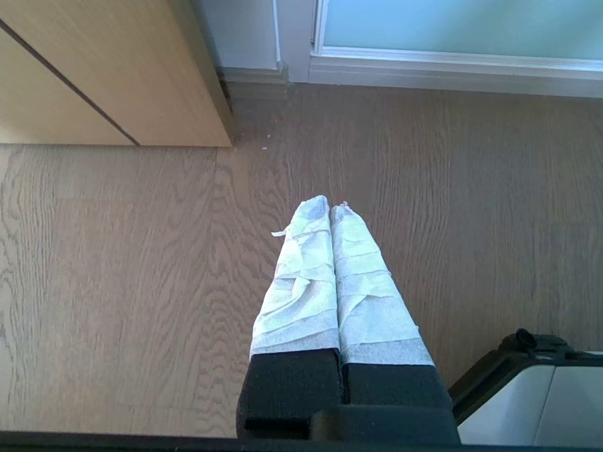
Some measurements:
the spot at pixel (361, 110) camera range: 0.712 m
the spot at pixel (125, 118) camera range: 0.555 m
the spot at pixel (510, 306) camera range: 0.674 m
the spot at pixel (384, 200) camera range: 0.691 m
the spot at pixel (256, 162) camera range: 0.690 m
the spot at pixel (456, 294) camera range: 0.674 m
